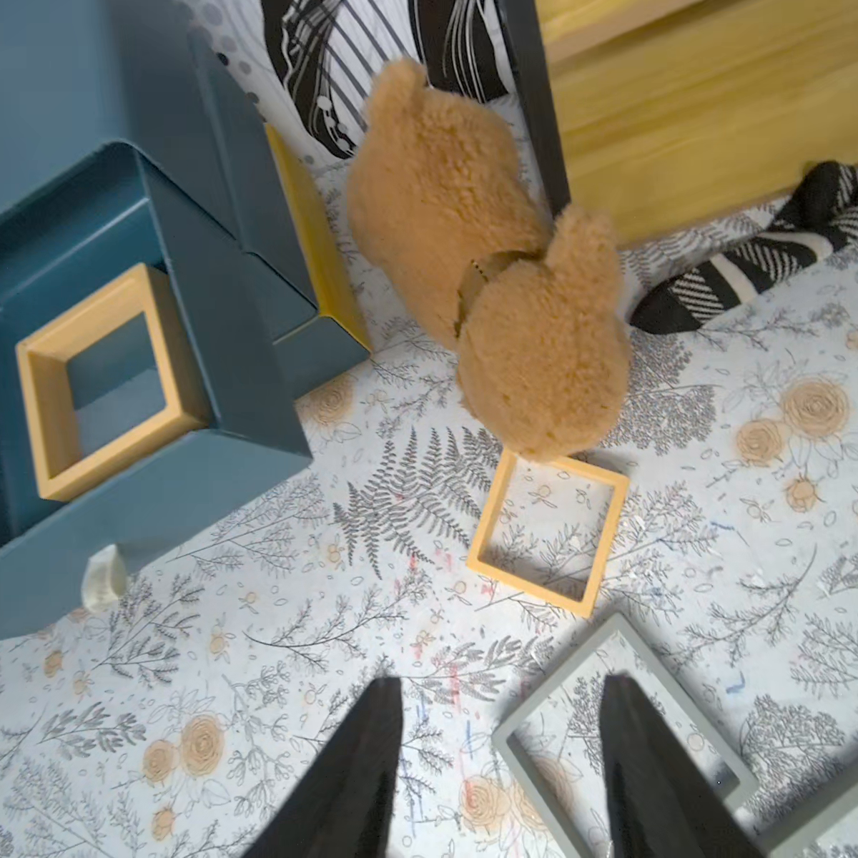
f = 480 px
Sideways, where's the grey brooch box located at (x=563, y=680) compared to the fingertips?
[1] 37 mm left
[2] 37 mm right
[2]
Sideways, where's the teddy bear located at (x=490, y=259) compared to the fingertips? Measure in millimeters. Roughly is fine.
9 mm left.
Depth of the grey brooch box located at (x=563, y=680) from the viewer?
[1] 154 mm
[2] 585 mm
[3] 79 mm
[4] 300 mm
[4]
Give the along-axis distance from the fingertip plane to the teddy bear located at (x=490, y=259).
[1] 95 mm
[2] 152 mm
[3] 243 mm
[3]
how much up/down does the arm need to go, in the gripper's own frame, to face the teddy bear located at (x=490, y=259) straight on
[1] 43 mm down
[2] 43 mm up
[2]
